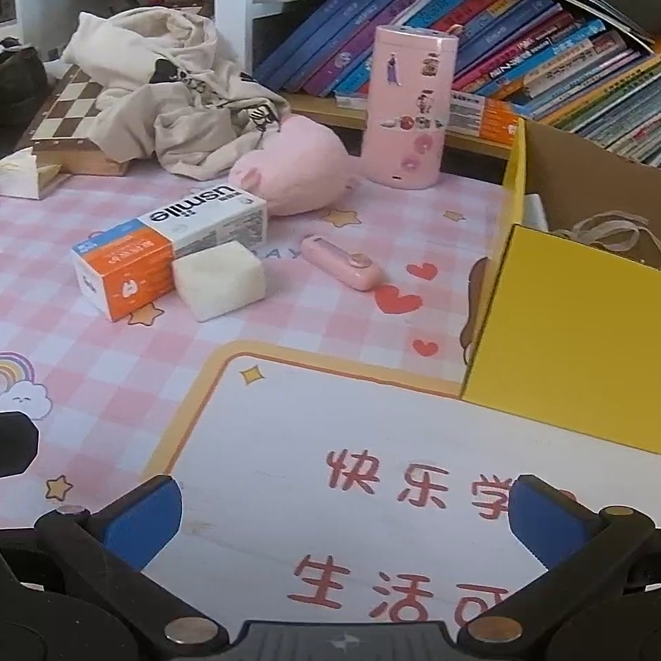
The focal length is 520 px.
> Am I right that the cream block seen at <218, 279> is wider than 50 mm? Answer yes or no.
Yes.
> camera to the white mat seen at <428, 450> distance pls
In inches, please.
Approximately 10.7 in.
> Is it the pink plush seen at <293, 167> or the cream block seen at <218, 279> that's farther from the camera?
The pink plush.
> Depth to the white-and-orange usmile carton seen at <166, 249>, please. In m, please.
Approximately 0.330 m.
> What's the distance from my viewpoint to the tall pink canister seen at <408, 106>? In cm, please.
Approximately 44.6 cm.
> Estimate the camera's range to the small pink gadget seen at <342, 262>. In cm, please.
Approximately 37.0 cm.
